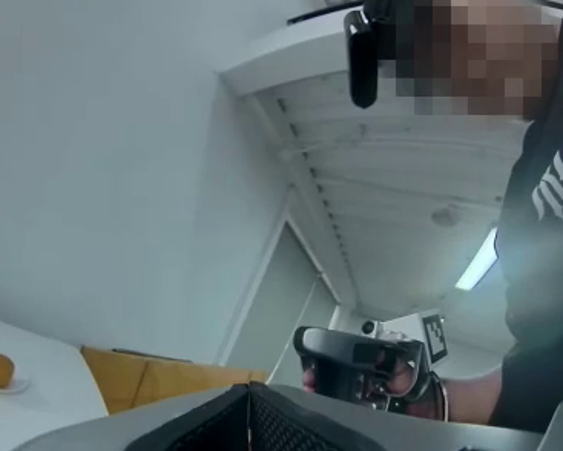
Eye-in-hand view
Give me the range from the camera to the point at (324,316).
4.24 m
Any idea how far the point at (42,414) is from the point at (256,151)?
1.79 m
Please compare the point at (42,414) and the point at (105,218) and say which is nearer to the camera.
The point at (42,414)
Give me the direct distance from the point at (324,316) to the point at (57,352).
4.31 m
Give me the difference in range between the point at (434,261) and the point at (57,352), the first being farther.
2.14 m
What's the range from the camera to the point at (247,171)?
1.65 m
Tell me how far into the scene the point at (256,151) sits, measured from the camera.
1.72 m
